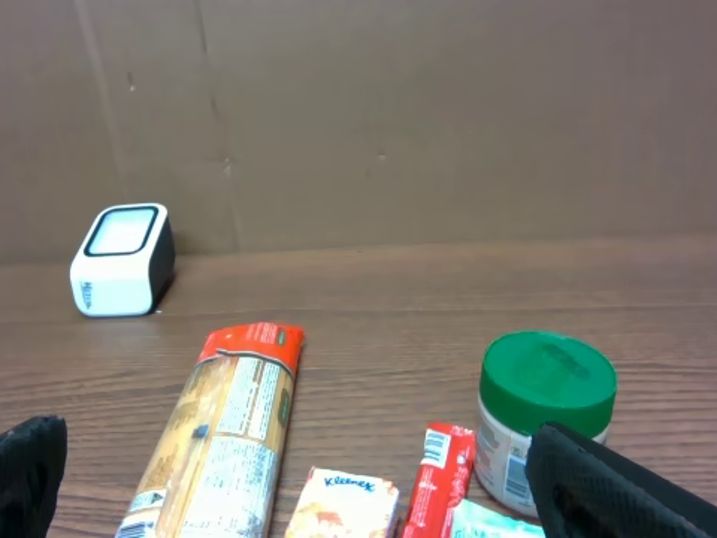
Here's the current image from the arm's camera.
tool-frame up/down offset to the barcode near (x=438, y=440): down 161 mm
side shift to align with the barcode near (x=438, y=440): right 89 mm
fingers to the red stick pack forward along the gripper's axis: 130 mm
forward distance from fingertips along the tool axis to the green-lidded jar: 132 mm
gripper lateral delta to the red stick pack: right 82 mm
